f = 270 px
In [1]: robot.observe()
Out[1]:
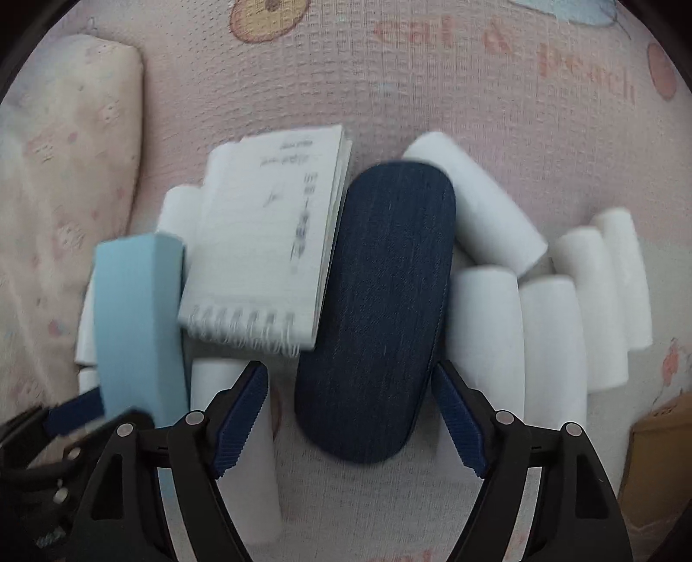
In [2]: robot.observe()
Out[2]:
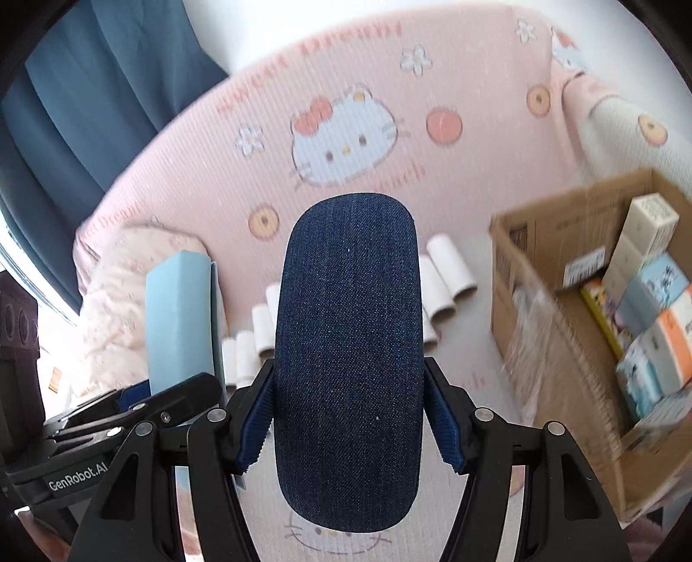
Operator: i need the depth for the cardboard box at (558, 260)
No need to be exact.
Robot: Approximately 0.22 meters.
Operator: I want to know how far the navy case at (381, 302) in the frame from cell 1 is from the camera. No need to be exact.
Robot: Approximately 0.10 meters.
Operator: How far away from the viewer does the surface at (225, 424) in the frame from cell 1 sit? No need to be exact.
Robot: Approximately 0.07 meters.
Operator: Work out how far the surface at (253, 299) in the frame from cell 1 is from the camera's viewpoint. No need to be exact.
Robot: Approximately 0.11 meters.
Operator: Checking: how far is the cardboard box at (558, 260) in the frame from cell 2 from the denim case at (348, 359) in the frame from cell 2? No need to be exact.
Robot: Approximately 0.27 meters.
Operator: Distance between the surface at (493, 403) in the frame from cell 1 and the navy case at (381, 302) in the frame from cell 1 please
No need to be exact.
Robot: Approximately 0.06 meters.
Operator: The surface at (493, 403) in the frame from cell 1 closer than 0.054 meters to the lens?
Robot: No.
